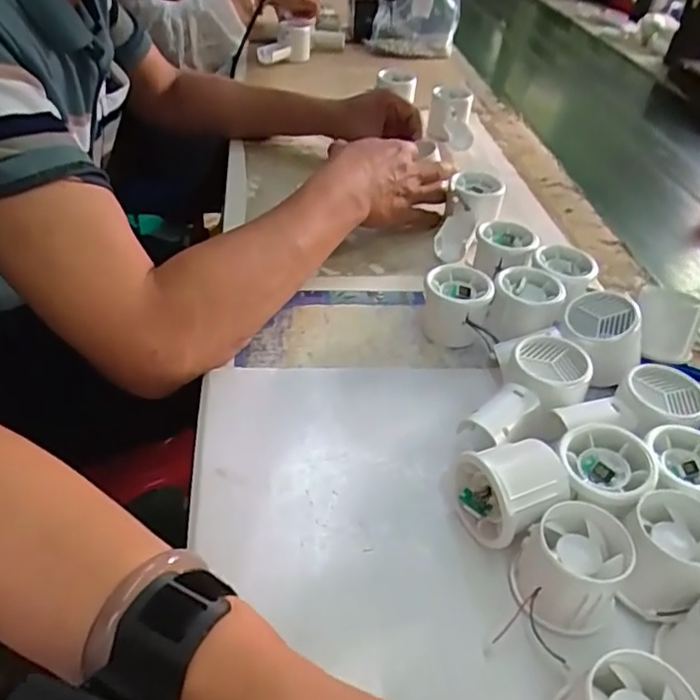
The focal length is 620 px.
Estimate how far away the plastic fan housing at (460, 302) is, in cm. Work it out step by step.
Endpoints: (458, 263), (458, 348)
Real size ≈ 7.4 cm
Size in pixels = 348 - 263 = 85 px
Depth = focal length · real size / size in pixels = 620 · 7.4 / 85 = 54.0 cm
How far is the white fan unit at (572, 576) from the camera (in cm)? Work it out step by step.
Endpoints: (600, 507), (543, 626)
Real size ≈ 7.4 cm
Size in pixels = √((600 - 543)² + (626 - 507)²) = 132 px
Depth = focal length · real size / size in pixels = 620 · 7.4 / 132 = 34.8 cm
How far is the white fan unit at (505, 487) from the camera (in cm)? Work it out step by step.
Endpoints: (454, 493), (570, 493)
Real size ≈ 7.2 cm
Size in pixels = 570 - 454 = 116 px
Depth = focal length · real size / size in pixels = 620 · 7.2 / 116 = 38.5 cm
